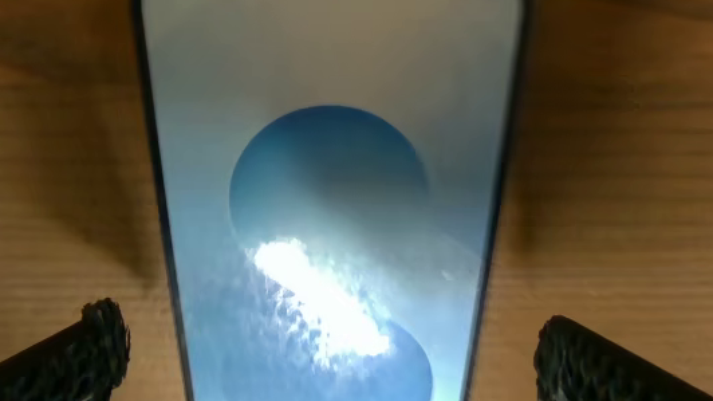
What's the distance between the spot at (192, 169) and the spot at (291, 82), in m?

Just about 0.030 m.

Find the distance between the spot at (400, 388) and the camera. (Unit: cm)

12.5 cm.

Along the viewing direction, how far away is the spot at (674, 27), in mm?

Somewhere near 94 mm.

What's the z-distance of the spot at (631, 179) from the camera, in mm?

107 mm from the camera.

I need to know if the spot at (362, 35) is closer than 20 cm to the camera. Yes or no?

yes

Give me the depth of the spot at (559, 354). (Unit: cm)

It's roughly 9.2 cm from the lens.

